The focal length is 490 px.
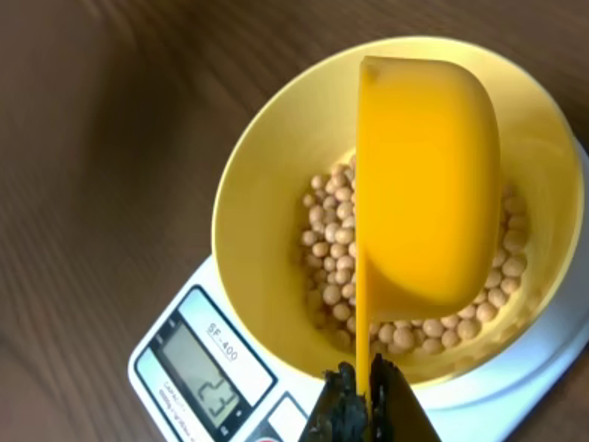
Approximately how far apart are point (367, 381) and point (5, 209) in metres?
0.363

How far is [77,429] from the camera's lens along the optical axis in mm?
273

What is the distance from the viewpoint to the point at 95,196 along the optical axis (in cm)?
33.7

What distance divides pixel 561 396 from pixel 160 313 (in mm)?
204

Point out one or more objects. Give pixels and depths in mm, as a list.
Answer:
- yellow scoop (424,181): 96 mm
- bowl (269,181): 191 mm

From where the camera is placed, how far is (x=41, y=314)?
316mm

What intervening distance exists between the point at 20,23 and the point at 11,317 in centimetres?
28.2

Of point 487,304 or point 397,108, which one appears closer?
point 397,108

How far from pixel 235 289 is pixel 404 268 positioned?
82 millimetres

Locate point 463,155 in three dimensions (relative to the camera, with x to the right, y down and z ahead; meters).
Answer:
(0.034, -0.013, 0.096)

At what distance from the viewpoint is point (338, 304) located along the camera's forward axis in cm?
18.3

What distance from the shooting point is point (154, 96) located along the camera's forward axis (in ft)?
1.150

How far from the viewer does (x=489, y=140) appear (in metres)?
0.099

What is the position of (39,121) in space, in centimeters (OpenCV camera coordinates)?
(-19.1, -7.5, 39.6)

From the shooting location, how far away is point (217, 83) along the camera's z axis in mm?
328

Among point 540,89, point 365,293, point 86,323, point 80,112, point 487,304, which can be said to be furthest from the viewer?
point 80,112

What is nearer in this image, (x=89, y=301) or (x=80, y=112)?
(x=89, y=301)

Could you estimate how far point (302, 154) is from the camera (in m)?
0.197
